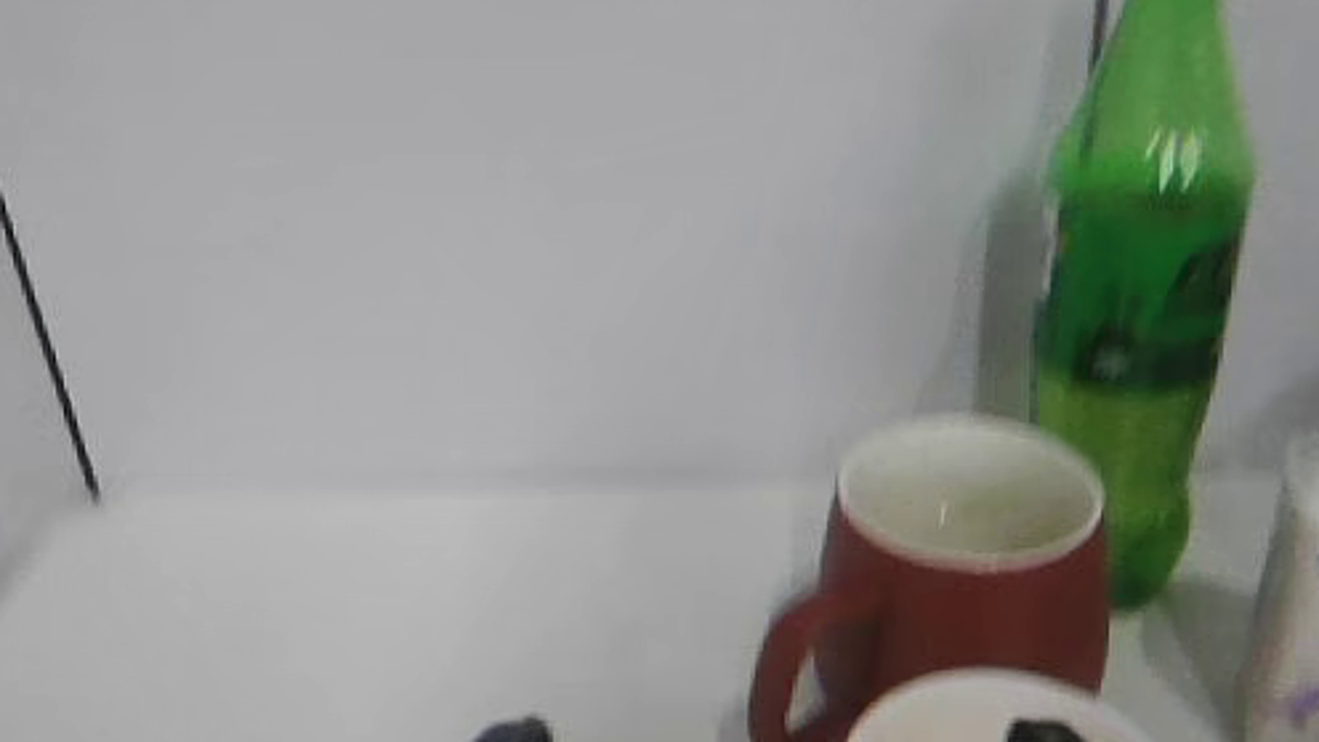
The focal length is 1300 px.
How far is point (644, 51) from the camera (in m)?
0.49
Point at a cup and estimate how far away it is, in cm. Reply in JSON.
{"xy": [963, 535], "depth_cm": 44.4}
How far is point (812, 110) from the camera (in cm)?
50.1
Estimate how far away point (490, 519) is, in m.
0.55
